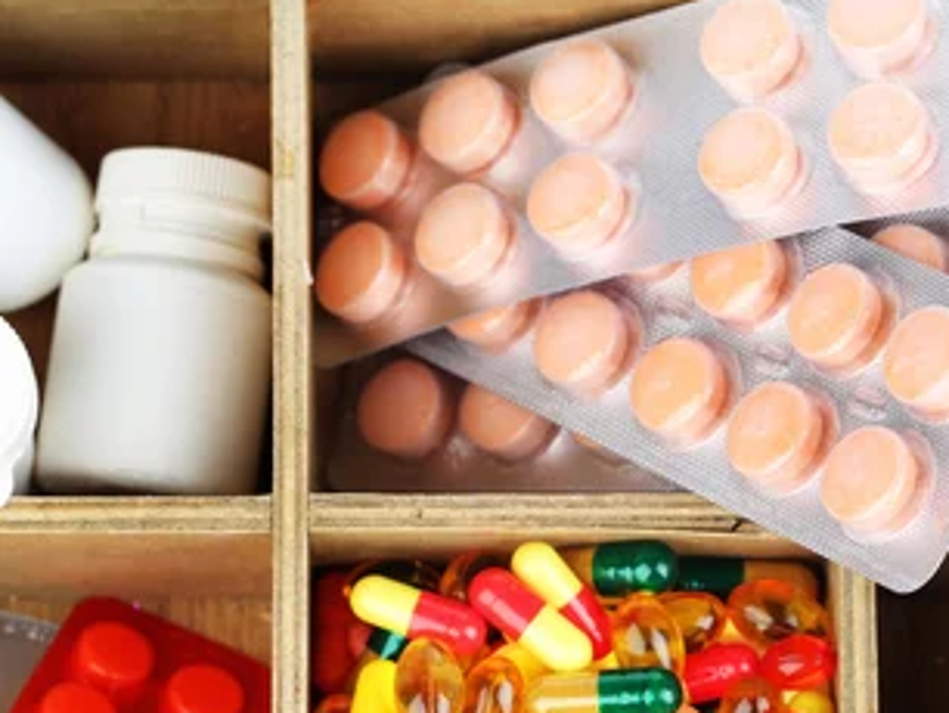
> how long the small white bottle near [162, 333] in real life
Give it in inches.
1.9 inches
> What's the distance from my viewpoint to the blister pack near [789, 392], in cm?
50.4 centimeters
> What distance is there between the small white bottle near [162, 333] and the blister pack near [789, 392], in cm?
9.0 centimeters
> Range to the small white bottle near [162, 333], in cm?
51.6 centimeters
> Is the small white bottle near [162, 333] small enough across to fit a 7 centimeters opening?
yes
